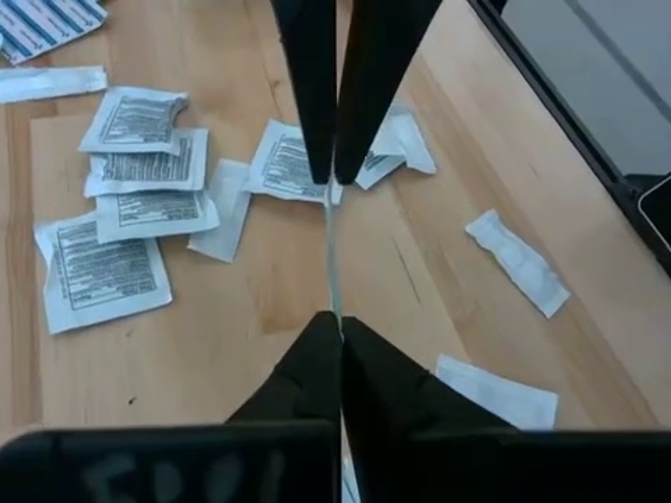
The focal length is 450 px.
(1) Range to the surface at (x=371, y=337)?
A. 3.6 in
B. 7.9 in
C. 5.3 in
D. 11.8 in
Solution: A. 3.6 in
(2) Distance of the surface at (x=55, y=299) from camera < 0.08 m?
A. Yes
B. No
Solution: B. No
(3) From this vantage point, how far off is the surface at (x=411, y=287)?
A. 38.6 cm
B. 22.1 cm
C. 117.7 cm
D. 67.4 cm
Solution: B. 22.1 cm
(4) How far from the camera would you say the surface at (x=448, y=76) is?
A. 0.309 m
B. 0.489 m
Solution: A. 0.309 m
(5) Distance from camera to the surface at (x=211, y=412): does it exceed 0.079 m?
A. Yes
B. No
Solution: A. Yes
